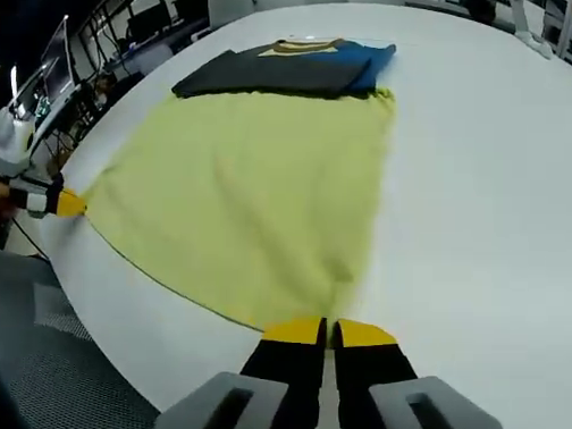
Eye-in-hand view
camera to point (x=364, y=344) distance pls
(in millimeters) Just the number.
81
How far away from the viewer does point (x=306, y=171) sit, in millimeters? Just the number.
177
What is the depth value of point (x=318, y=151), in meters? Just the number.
0.187
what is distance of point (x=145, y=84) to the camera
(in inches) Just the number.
19.9
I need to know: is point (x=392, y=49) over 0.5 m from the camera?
No.
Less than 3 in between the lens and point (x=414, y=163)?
No.
